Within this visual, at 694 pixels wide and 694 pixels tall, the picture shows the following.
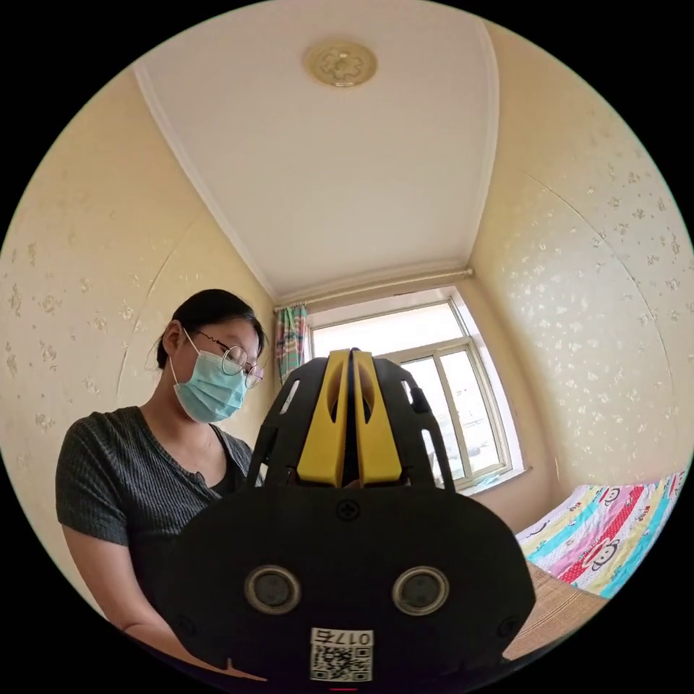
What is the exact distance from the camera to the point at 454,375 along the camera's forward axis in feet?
6.787

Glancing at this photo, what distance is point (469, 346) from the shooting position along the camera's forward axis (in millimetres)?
2130

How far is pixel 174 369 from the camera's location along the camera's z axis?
0.300m

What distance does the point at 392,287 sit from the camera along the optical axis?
235.5cm

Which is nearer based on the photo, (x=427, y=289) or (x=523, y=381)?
(x=523, y=381)

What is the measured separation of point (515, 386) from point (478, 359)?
20.78 inches

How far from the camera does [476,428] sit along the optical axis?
1759 millimetres

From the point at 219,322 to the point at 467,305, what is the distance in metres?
2.550

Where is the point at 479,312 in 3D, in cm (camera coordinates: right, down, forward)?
(162.2, -50.3, 204.5)

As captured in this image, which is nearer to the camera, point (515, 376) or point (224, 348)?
point (224, 348)

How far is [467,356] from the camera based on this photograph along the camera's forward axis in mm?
2135

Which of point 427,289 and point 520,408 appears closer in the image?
point 520,408

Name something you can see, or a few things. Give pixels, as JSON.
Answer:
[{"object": "window", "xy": [449, 390]}]

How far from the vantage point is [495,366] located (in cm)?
174.7

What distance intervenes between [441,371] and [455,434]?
27.64 inches

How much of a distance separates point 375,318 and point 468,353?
4.032 feet

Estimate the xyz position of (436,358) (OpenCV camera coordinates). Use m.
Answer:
(1.064, 0.034, 2.155)

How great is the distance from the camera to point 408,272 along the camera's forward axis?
240.5cm
